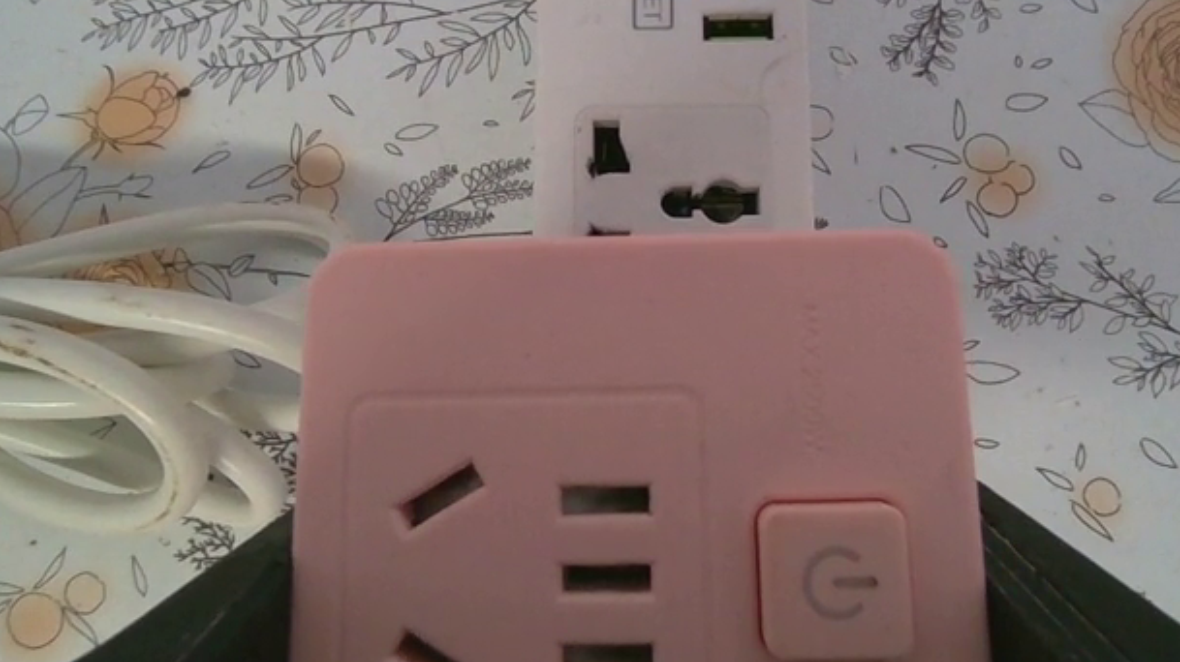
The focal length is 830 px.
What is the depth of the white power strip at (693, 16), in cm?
14.7
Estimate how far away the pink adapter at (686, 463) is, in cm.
7.2
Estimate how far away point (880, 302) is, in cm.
7.2
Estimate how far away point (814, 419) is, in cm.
7.1
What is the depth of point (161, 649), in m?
0.060
